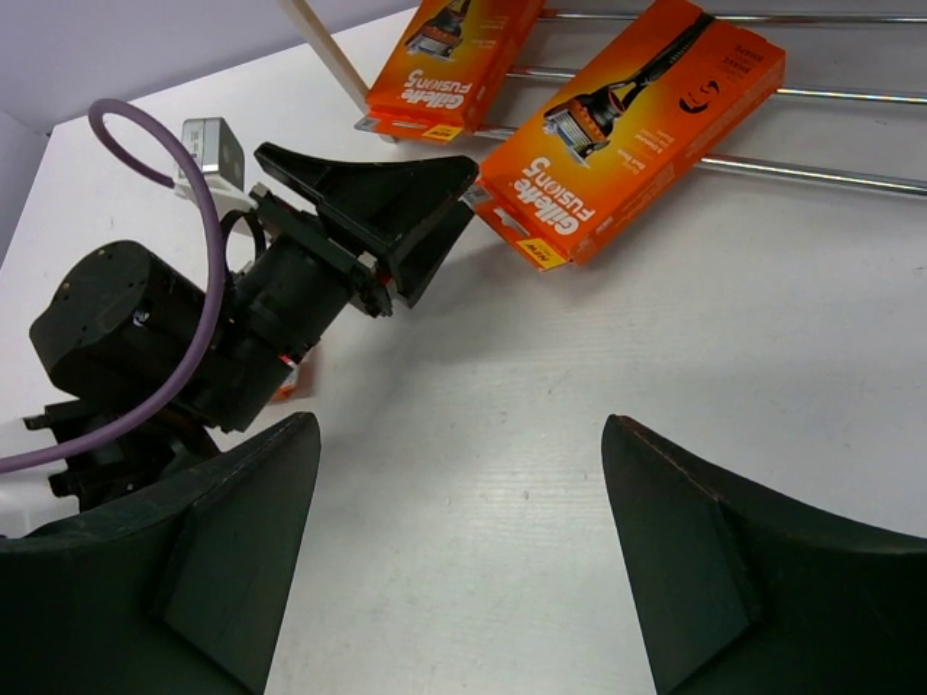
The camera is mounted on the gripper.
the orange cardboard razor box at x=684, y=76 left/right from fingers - Right: 5.6 inches
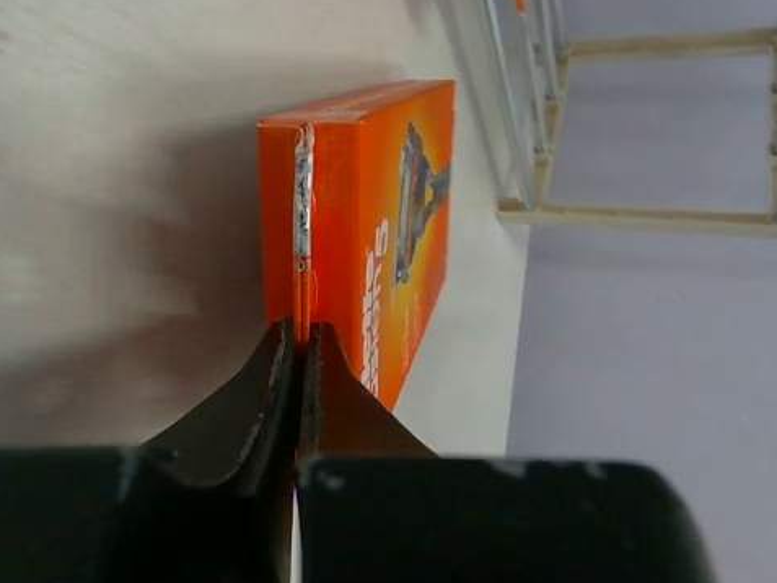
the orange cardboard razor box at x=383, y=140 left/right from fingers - Right: 0.7 inches
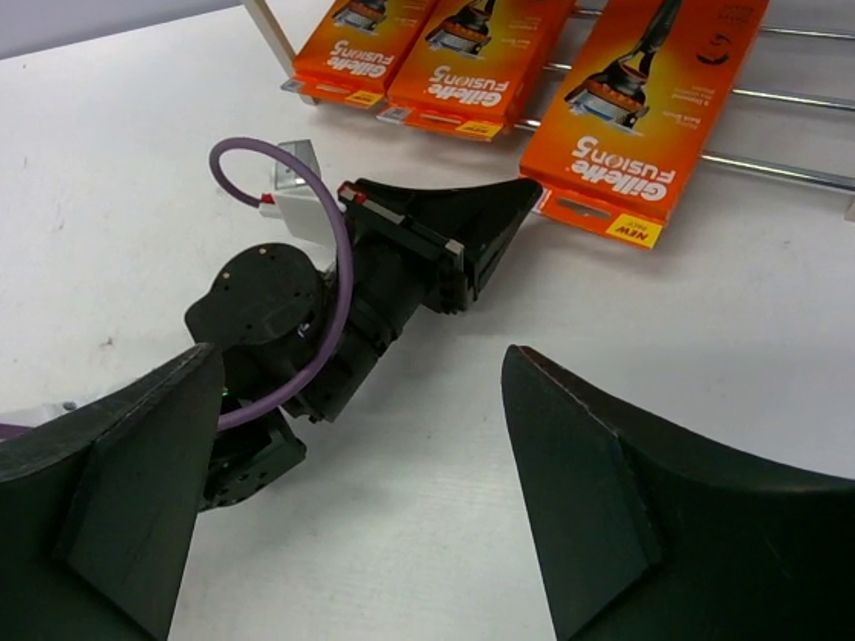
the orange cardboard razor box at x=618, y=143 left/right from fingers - Right: 6.5 inches
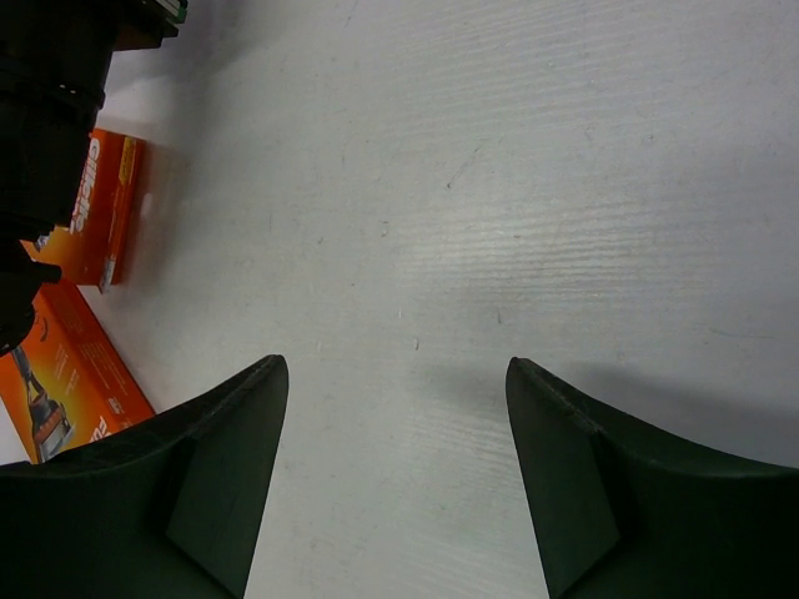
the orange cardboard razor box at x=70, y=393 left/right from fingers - Left: 8.2 inches
